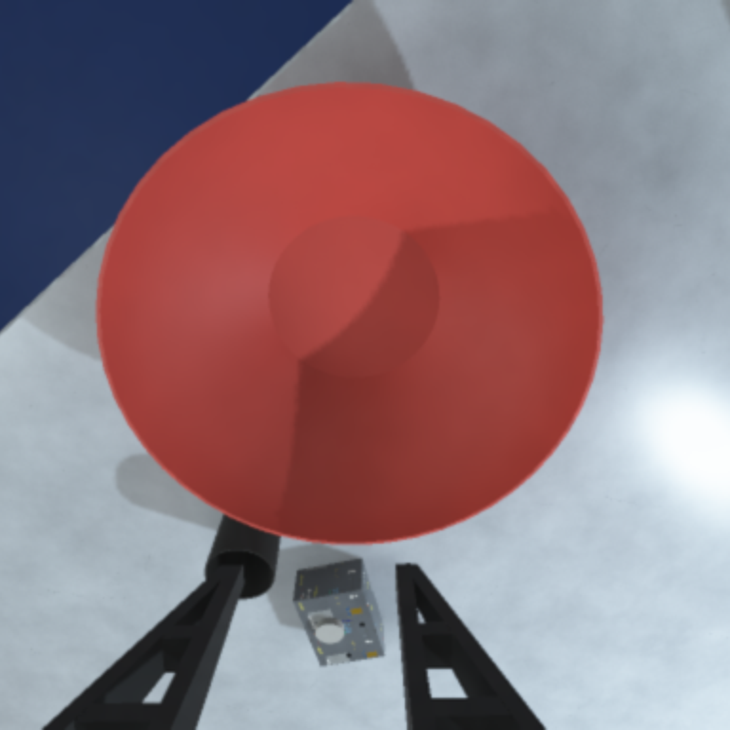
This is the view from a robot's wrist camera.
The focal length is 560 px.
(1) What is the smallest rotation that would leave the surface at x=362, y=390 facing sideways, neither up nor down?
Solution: Around 51 degrees.
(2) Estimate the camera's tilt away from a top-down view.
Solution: Around 27 degrees.
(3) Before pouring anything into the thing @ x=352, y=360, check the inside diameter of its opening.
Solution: Around 24.3 cm.
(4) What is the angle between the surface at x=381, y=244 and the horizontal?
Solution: Around 0 degrees.
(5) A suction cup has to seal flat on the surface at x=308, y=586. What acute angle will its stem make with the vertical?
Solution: Around 90 degrees.
